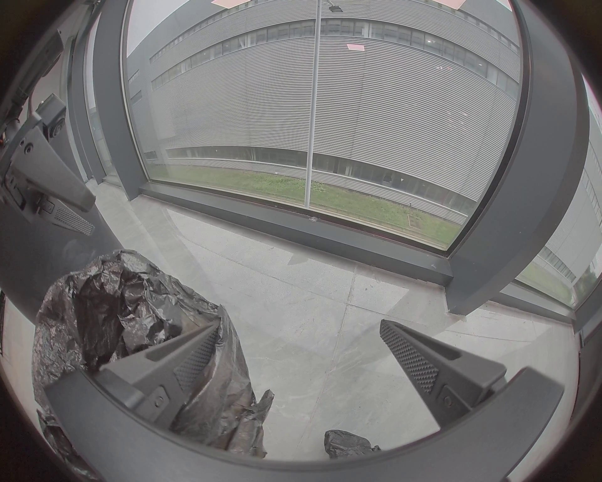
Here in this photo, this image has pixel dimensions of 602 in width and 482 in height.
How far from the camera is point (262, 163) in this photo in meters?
0.430

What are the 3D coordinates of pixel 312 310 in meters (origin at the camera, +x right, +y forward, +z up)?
(0.026, 0.314, -0.137)

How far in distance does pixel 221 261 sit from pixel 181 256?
13.0 centimetres

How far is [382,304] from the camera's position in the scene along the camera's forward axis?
32.2cm

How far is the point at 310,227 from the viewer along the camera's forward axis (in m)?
0.430

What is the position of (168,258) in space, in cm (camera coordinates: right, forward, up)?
(-37.3, 38.5, -4.7)

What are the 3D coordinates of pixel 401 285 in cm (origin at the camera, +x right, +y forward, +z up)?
(24.7, 35.3, -10.7)

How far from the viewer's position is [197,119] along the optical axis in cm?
39.3

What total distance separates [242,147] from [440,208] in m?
0.550

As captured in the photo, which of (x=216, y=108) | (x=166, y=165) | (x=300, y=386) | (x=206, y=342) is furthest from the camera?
(x=166, y=165)

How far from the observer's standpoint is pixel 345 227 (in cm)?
43.3

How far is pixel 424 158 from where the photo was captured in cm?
26.9

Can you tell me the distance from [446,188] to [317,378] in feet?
1.539

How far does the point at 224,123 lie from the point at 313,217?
1.258 ft

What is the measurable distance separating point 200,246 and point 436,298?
0.649 m

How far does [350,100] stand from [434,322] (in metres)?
0.511

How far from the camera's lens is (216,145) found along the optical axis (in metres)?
0.439

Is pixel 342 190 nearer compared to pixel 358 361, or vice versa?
pixel 358 361

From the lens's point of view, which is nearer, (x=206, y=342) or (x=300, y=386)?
(x=206, y=342)

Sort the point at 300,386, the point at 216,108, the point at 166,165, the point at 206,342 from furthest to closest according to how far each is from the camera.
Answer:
the point at 166,165, the point at 216,108, the point at 300,386, the point at 206,342

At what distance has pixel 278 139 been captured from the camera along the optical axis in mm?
370

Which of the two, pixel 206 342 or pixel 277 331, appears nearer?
pixel 206 342

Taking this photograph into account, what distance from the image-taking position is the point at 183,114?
0.390 metres
